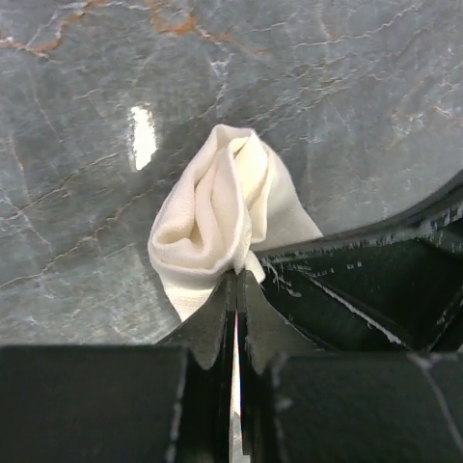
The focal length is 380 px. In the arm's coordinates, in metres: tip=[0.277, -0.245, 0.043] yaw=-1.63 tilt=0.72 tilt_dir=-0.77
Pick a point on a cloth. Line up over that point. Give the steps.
Cloth: at (218, 213)
Where the gripper would land: (200, 249)
Gap right in the picture ≈ -0.004 m
Gap up in the picture ≈ 0.026 m
Picture right, in the arm's axes = (cos(yaw), sin(yaw)) = (cos(-1.63), sin(-1.63)) = (-0.059, -0.998)
Picture up, in the arm's axes = (-sin(yaw), cos(yaw)) = (0.998, -0.059)
Move = gap right * picture right + gap up * picture up = -0.004 * (-0.059, -0.998) + 0.026 * (0.998, -0.059) = (0.026, 0.002) m
Goal = tip + move = (0.277, -0.245) + (0.026, 0.002) = (0.303, -0.243) m
Length of the move = sqrt(0.026^2 + 0.002^2) = 0.026 m
Lined up already (within 0.02 m)? 0.026 >= 0.02, so no
